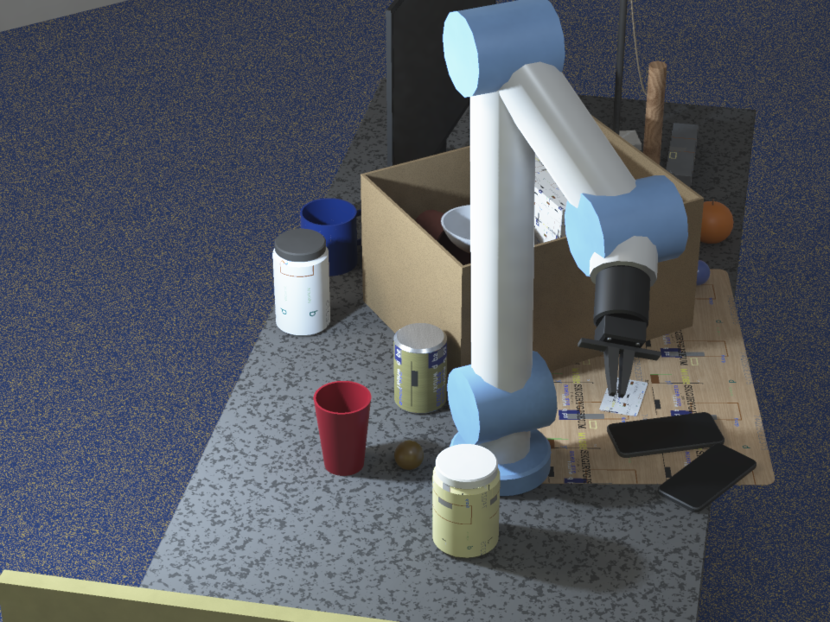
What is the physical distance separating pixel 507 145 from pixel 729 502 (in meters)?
1.425

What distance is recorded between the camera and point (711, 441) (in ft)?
8.859

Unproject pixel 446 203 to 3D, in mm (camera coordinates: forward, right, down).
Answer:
(3000, 48, -163)

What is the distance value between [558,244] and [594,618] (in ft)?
1.879

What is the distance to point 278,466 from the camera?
267.1 centimetres

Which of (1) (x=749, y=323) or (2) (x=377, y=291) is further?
(1) (x=749, y=323)

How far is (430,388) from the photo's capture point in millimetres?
2745

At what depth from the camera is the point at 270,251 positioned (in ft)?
14.278

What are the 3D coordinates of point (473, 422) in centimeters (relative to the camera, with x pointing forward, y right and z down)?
(256.3, 7.6, 14.5)

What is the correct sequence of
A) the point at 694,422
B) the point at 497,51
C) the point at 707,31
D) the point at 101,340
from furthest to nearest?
1. the point at 707,31
2. the point at 101,340
3. the point at 694,422
4. the point at 497,51

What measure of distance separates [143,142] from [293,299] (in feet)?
6.523

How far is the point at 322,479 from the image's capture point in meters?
2.647

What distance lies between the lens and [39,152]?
15.556 feet

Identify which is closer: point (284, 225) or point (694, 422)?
point (694, 422)

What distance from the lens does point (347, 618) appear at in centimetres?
195.6

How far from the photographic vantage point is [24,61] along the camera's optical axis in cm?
516.2

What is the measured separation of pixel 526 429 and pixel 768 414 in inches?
53.25
